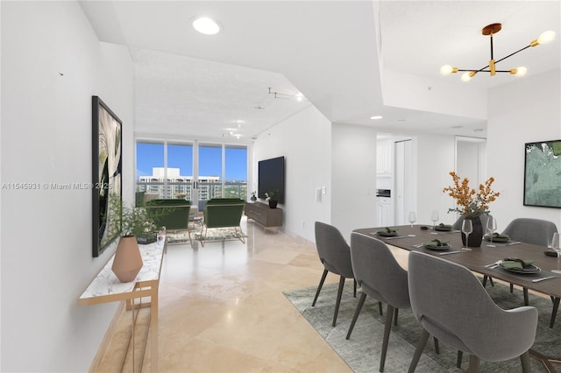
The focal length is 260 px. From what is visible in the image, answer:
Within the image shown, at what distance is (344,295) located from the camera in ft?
9.56

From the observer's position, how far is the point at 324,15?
1.63m

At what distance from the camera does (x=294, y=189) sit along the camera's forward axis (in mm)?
5961

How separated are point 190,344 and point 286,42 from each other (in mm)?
2406

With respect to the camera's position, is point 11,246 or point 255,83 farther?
point 255,83

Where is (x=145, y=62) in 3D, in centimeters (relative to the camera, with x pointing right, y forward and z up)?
(-172, 337, 158)

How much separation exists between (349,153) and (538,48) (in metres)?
2.59

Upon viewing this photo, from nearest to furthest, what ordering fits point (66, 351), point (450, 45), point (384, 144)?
point (66, 351) < point (450, 45) < point (384, 144)

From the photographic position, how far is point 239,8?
1.55 metres

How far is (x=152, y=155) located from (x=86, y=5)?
799 centimetres

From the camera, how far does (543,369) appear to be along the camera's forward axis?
69.6 inches

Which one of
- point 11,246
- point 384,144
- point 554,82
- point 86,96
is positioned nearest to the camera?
point 11,246

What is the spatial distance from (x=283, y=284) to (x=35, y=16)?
306 centimetres

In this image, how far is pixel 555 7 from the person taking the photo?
7.32ft

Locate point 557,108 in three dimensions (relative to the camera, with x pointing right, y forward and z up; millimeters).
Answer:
(3507, 3359, 995)

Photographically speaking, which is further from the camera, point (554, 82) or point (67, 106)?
point (554, 82)

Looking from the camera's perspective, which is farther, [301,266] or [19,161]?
[301,266]

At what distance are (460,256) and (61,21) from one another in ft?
9.16

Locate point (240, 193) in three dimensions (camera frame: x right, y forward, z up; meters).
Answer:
(-1.47, 9.74, -0.27)

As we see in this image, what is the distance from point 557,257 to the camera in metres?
1.84

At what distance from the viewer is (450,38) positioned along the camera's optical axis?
270cm

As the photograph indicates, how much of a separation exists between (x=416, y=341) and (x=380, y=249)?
3.00ft

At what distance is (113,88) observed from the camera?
2250 mm
